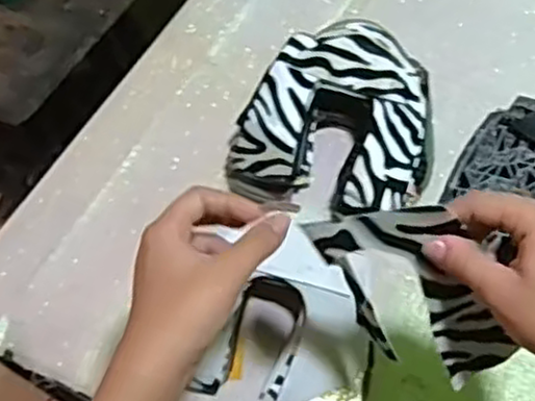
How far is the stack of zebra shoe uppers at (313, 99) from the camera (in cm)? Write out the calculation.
Edge pixels: (229, 140), (432, 140)
True size ≈ 18.0 cm
Size in pixels = 432 - 229 = 203 px
Focal length ≈ 740 px
Distance = focal length * true size / size in pixels = 740 * 18.0 / 203 = 65.6 cm
